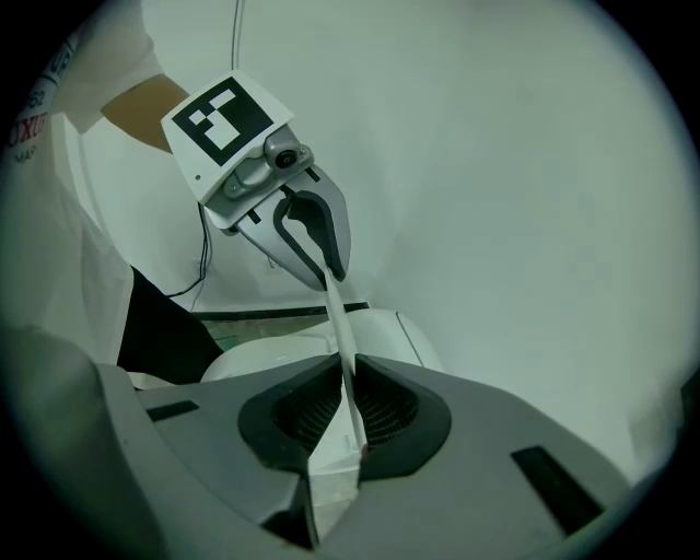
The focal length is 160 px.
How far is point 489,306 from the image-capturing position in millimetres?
406

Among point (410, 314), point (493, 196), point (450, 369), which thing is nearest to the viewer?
point (493, 196)

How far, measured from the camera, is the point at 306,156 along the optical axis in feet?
0.416

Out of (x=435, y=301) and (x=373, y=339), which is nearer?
(x=373, y=339)

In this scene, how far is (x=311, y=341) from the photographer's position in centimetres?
48.0

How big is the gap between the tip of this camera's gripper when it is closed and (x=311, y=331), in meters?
0.435

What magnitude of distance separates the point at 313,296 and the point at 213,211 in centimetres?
83.3

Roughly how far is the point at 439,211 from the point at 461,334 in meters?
0.450

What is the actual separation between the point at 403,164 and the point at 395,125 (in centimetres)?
14.5

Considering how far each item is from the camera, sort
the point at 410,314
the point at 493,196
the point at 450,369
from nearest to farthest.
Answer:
the point at 493,196, the point at 450,369, the point at 410,314

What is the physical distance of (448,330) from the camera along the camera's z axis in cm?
54.7

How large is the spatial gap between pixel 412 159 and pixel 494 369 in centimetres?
76.6

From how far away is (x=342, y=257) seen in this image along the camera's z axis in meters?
0.164

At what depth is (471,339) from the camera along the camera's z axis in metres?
0.457

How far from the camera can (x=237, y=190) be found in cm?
10.8

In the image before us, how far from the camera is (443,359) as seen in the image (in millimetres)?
561

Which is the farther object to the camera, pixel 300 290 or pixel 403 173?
pixel 300 290

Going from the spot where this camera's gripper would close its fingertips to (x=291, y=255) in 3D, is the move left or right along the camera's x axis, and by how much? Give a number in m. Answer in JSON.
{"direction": "left", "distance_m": 0.046}

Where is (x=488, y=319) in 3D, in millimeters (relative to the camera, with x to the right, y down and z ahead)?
(415, 131, 408)

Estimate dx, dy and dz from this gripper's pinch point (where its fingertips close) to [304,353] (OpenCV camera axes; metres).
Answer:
(-0.129, 0.174, 0.346)

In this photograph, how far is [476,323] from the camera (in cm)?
44.6

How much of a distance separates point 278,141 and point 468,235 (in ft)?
1.862

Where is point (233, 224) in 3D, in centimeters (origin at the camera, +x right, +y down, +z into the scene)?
(-9.8, -4.3, 11.9)

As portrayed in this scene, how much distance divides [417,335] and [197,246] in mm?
828

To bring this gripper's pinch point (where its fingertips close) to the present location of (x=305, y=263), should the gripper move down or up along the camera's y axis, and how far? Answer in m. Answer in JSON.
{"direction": "up", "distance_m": 0.066}

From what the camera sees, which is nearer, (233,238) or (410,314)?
(233,238)

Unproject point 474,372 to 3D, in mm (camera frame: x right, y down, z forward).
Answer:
(412, 321, 432)
